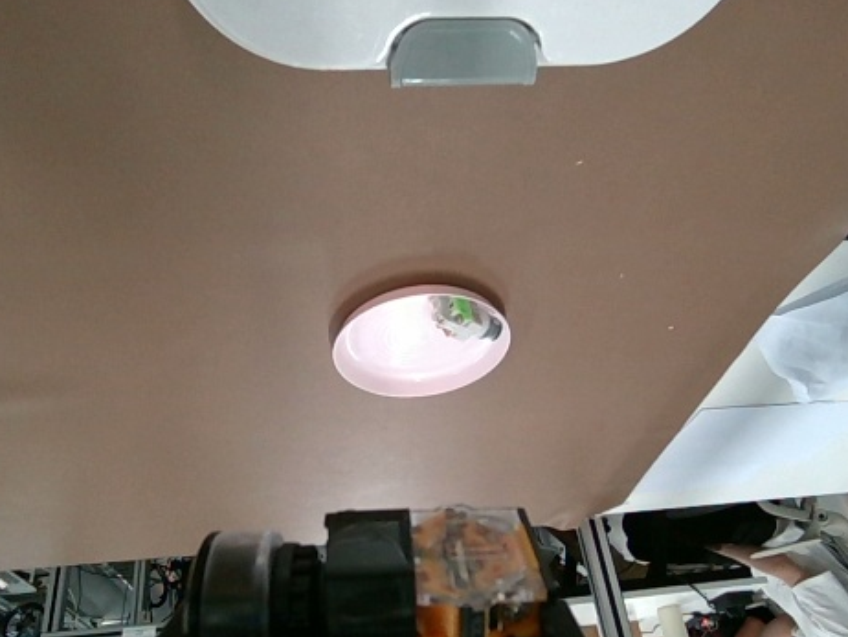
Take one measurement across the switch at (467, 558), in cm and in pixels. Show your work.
True size ≈ 2.4 cm
Endpoints: (415, 563), (534, 553)
Size in pixels = √((534 - 415)² + (563 - 553)²) = 119 px
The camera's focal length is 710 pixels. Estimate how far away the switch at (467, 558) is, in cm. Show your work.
Depth = focal length · true size / size in pixels = 710 · 2.4 / 119 = 14.3 cm
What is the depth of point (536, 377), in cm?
83.9
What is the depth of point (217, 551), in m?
0.132
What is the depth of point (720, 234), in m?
0.660
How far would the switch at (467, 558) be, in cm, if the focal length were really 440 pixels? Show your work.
Depth = focal length · true size / size in pixels = 440 · 2.4 / 119 = 8.9 cm
